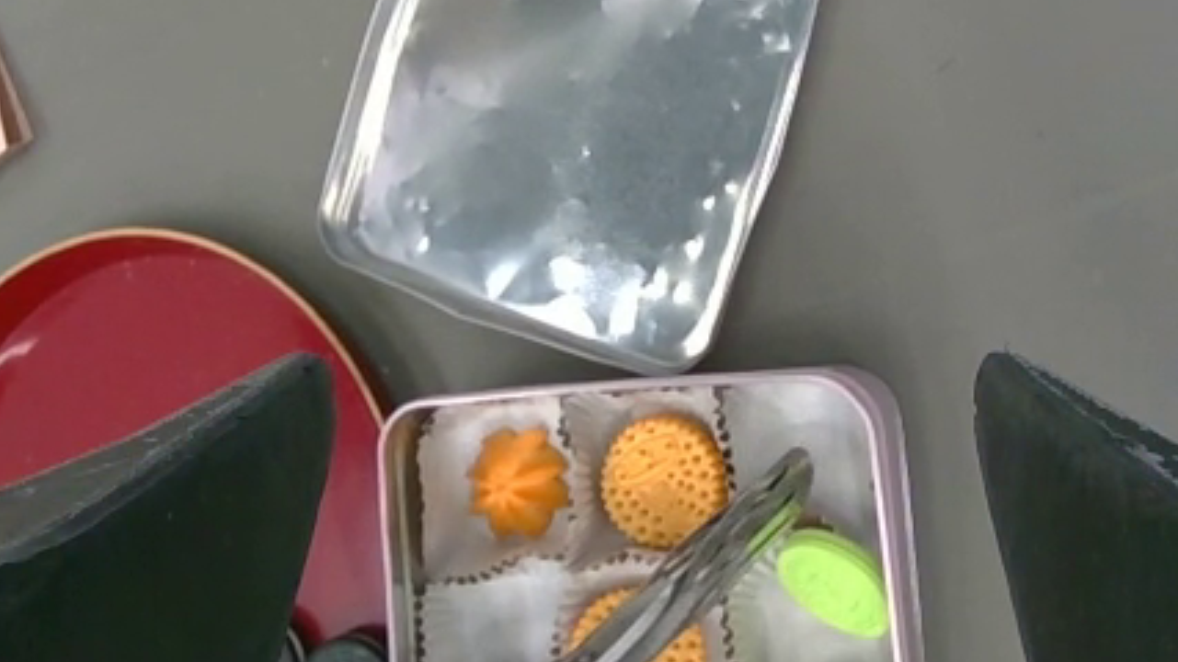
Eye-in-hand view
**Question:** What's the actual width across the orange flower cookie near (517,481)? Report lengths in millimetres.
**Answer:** 35mm

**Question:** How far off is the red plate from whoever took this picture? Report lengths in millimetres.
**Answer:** 495mm

